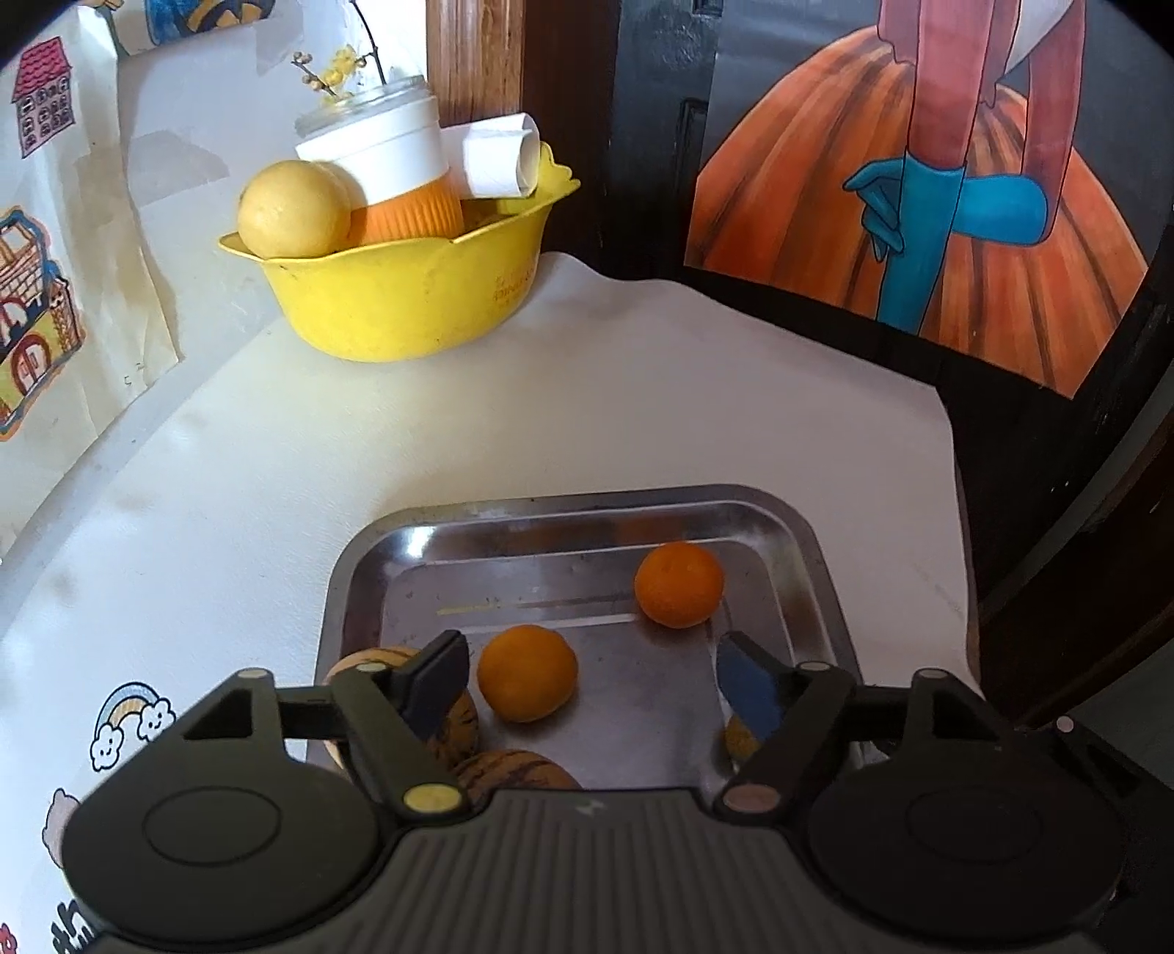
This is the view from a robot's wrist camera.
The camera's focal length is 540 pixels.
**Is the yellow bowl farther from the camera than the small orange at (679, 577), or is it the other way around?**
The yellow bowl

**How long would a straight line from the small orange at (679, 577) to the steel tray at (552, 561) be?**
5.9 cm

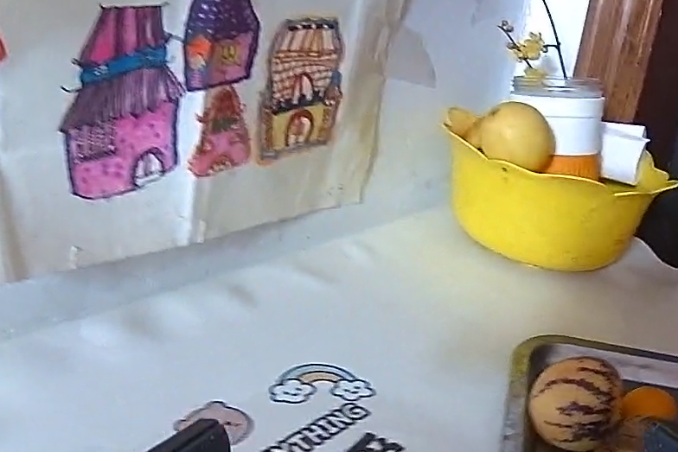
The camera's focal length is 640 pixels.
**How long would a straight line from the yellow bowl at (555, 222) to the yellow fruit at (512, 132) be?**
8.2 cm

